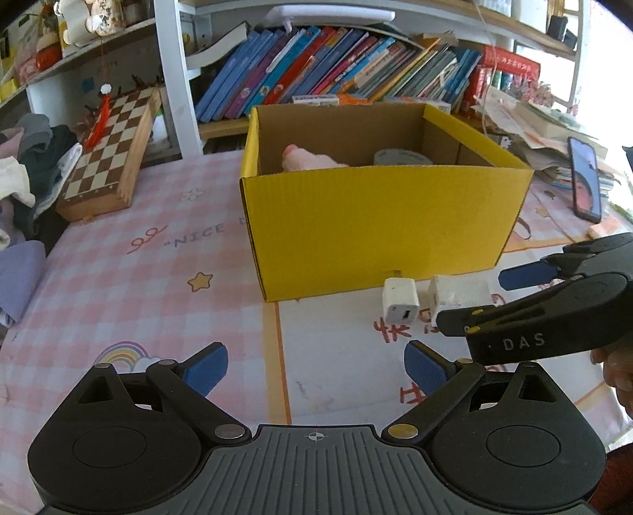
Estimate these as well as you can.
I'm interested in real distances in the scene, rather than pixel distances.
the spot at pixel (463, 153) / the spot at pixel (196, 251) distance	316 mm
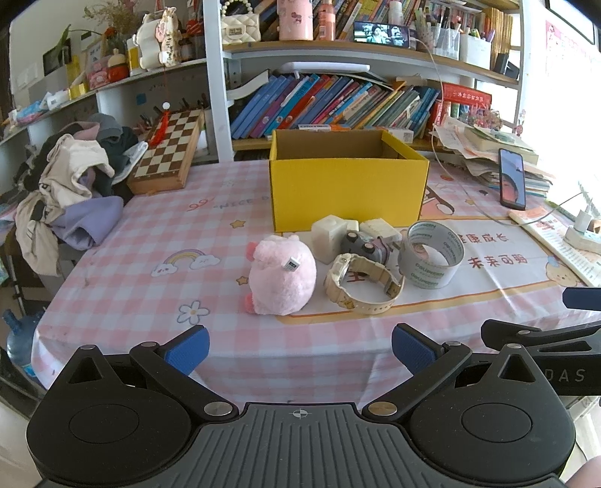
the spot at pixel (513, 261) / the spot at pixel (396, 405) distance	447 mm
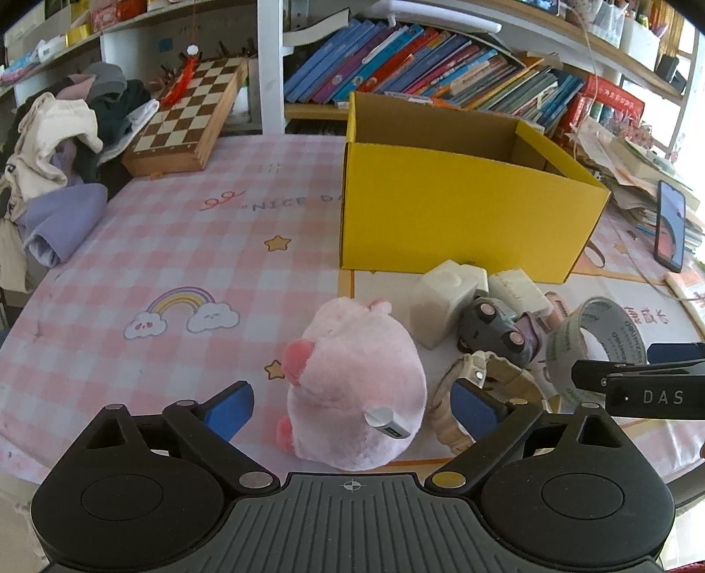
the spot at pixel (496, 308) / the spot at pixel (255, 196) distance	305 mm
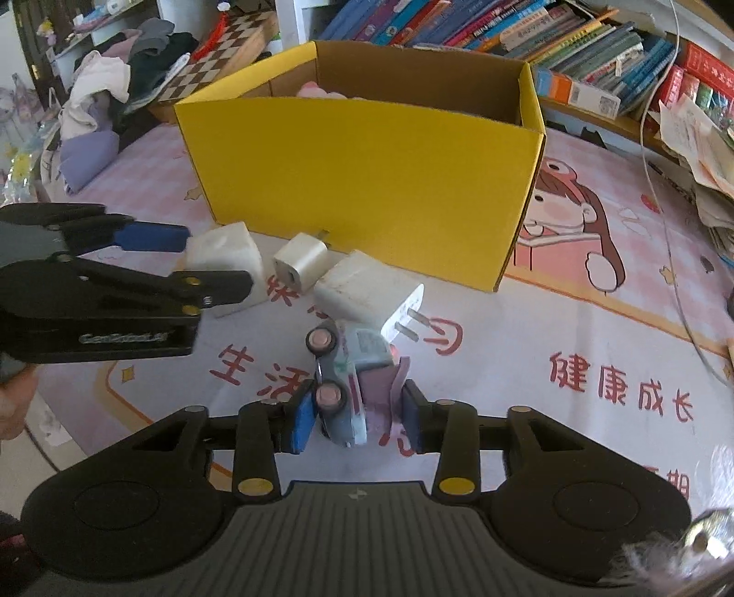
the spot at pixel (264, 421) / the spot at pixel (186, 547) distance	47 mm
